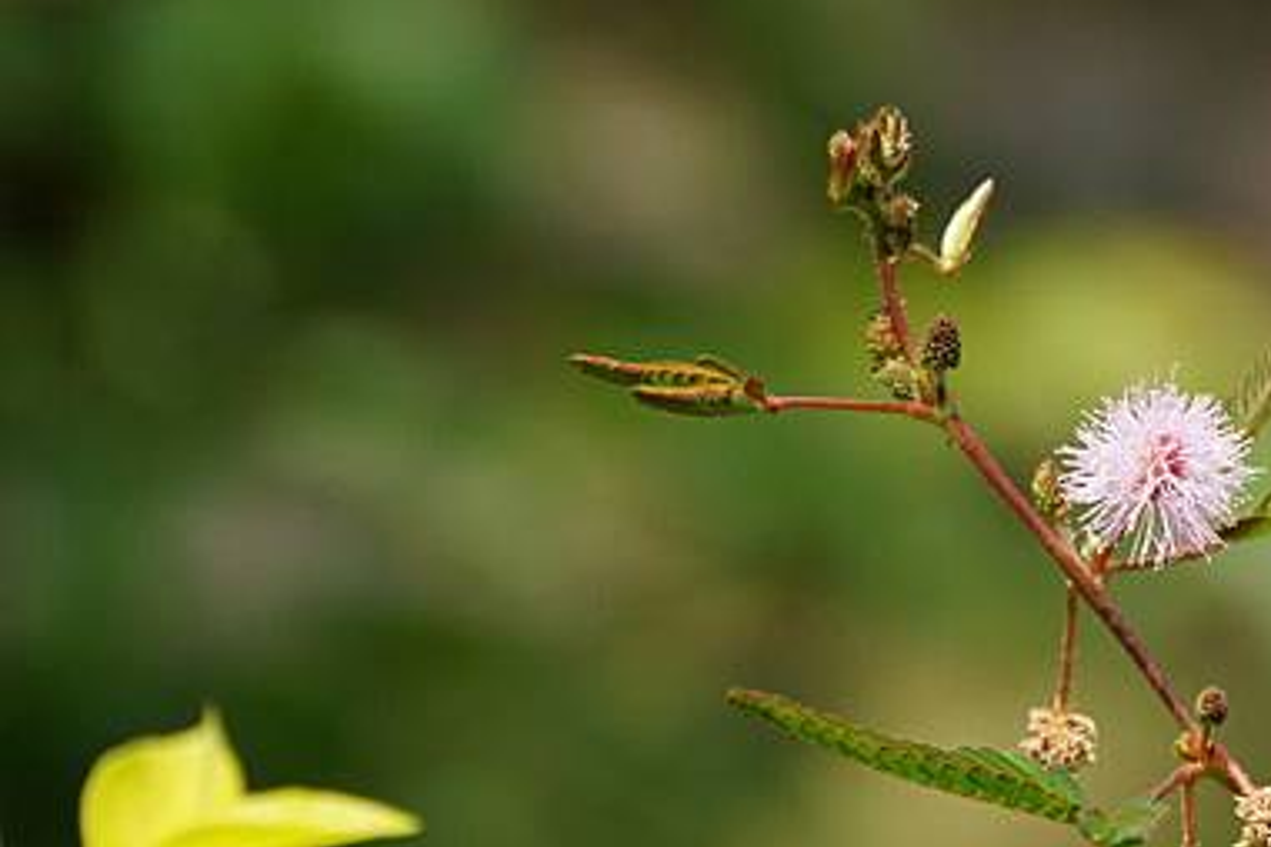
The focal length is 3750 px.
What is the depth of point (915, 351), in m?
0.351
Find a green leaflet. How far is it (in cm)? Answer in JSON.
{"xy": [959, 771], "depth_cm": 32.7}
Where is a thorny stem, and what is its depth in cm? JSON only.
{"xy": [1159, 678], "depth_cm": 33.3}
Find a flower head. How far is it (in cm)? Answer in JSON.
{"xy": [1155, 471], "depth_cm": 36.0}
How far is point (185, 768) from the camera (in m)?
0.385
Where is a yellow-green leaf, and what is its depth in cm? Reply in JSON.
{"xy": [291, 825], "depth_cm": 37.9}
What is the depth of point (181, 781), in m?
0.385
